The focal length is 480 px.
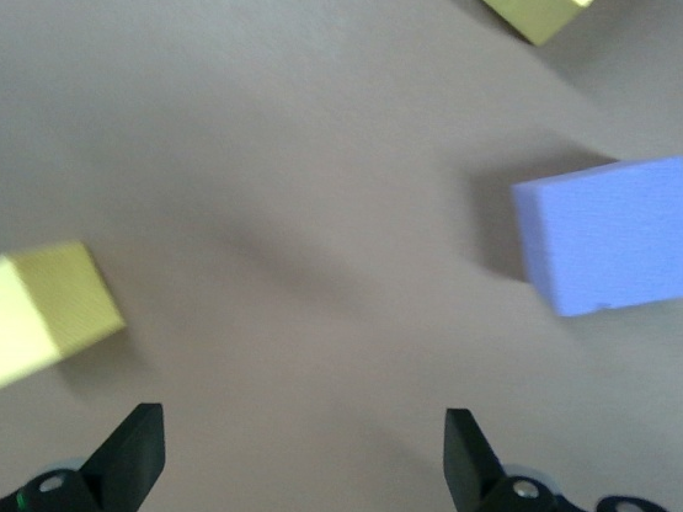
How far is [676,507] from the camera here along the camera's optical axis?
27.9cm

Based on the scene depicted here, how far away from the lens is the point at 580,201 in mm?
202

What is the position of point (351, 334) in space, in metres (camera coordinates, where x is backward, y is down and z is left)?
(-0.288, 0.047, -0.006)

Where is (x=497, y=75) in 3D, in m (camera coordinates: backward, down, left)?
(-0.255, -0.097, -0.084)

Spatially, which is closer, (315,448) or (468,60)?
(468,60)

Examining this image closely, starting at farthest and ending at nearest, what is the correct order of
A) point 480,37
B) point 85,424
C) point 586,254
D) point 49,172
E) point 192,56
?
point 85,424 → point 49,172 → point 192,56 → point 480,37 → point 586,254

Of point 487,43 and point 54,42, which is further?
point 54,42

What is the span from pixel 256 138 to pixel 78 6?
0.441 ft

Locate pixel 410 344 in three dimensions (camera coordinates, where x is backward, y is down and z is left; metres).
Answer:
(-0.285, 0.052, -0.041)

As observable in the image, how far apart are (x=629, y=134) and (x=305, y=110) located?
6.87 inches

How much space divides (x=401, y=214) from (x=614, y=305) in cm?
11.6

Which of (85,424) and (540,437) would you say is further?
(85,424)

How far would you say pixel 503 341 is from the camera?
10.91 inches

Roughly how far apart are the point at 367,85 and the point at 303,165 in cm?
5.7

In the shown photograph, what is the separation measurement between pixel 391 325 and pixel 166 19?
0.730ft

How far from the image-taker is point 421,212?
10.69 inches

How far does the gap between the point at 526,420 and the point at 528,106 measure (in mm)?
180

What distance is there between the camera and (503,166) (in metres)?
0.262

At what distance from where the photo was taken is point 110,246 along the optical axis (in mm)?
301

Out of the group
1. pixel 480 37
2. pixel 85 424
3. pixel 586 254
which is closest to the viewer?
pixel 586 254

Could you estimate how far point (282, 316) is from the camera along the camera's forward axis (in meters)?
0.293

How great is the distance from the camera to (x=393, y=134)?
0.875 ft

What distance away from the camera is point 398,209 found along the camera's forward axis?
0.895ft
